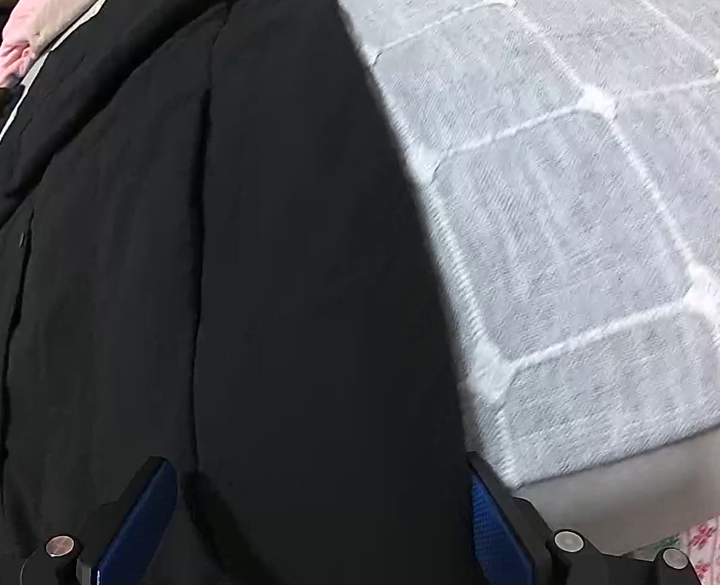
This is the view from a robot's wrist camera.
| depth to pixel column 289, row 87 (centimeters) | 17.0 |
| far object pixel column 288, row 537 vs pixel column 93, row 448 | pixel column 93, row 448 |
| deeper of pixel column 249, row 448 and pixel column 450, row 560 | pixel column 249, row 448 |
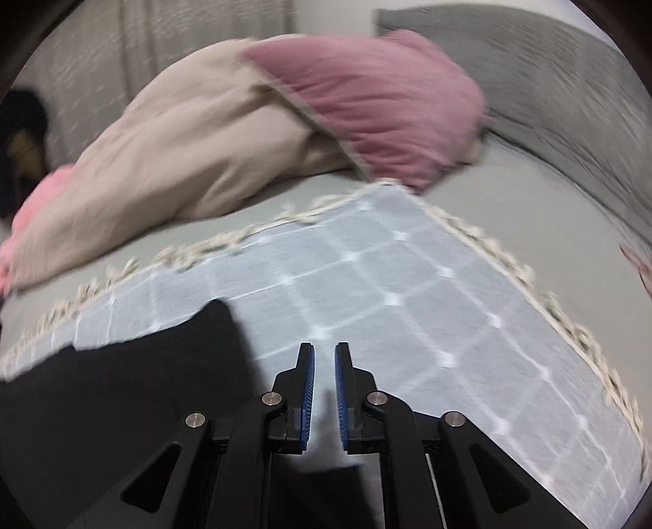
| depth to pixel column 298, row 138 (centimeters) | 34.7 |
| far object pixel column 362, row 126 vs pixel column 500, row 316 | pixel column 362, row 126 |
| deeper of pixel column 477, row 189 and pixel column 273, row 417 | pixel column 477, row 189 |
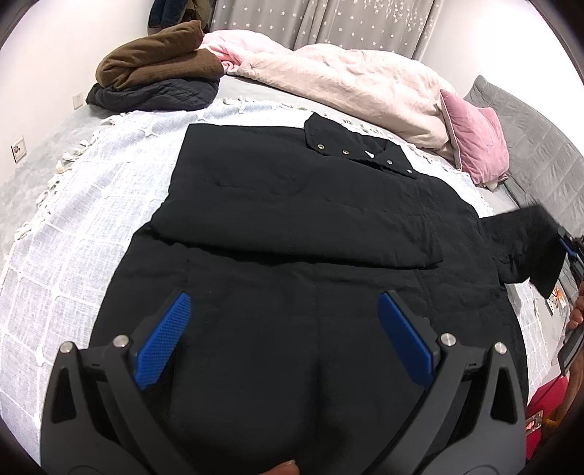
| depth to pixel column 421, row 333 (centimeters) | 7.2 |
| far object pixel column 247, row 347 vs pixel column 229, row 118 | pixel column 229, row 118 |
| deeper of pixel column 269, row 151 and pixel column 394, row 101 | pixel column 394, row 101 |
